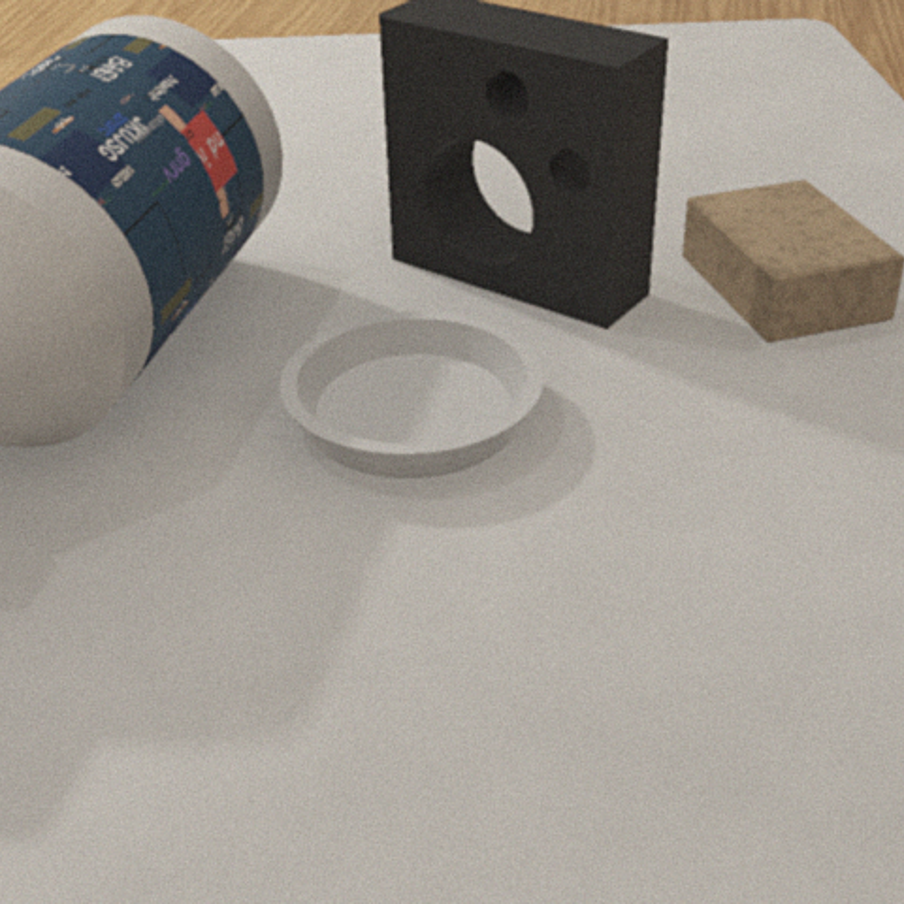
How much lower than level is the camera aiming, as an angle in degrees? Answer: 36 deg
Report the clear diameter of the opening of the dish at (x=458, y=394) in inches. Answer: 2 inches
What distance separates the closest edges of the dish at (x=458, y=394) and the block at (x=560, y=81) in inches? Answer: 1 inch
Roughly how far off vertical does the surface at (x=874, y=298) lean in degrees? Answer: 0 deg
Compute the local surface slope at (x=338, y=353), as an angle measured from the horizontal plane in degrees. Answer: 64 deg
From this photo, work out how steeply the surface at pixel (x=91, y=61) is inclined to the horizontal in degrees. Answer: 3 deg
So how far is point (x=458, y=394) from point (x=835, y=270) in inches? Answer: 4 inches
